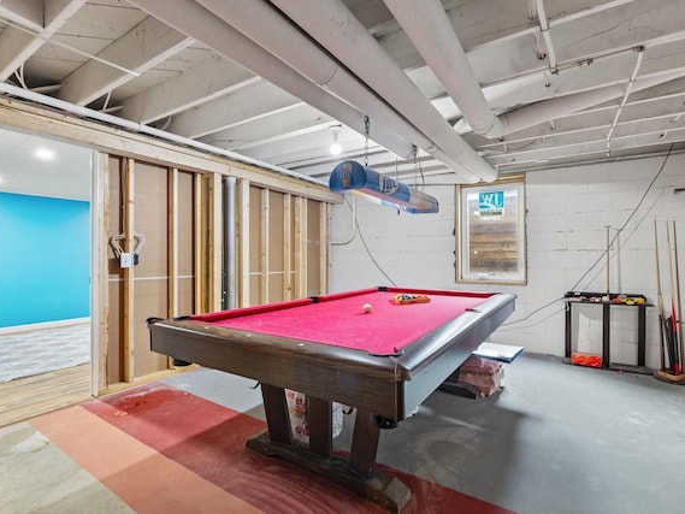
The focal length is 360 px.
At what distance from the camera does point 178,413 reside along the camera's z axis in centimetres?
277

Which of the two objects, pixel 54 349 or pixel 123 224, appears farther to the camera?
pixel 54 349

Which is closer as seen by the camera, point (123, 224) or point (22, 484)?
point (22, 484)

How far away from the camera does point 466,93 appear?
6.34 feet

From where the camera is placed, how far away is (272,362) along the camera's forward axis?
1449 mm

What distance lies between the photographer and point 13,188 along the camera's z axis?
18.2 feet

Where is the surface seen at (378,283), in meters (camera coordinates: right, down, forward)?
(0.57, 0.42, 5.64)

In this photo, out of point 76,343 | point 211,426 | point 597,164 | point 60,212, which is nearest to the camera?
point 211,426

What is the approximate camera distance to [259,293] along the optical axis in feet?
15.8

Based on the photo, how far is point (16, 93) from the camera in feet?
7.74

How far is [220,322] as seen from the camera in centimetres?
211

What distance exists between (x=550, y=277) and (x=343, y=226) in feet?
10.1

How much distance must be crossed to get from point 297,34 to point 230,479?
2248 millimetres

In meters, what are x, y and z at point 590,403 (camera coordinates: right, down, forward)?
(2.06, 1.22, 2.97)

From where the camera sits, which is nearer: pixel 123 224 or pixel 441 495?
pixel 441 495

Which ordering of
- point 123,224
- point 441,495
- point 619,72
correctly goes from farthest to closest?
point 123,224
point 619,72
point 441,495

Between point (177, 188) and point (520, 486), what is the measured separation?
3852 mm

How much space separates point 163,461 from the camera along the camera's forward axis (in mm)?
2114

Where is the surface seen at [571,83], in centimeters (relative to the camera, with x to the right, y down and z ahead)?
(149, -113, 234)

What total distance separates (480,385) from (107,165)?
386 centimetres

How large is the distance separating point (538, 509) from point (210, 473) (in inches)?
67.6

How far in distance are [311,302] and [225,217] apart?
181cm

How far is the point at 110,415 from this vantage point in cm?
271
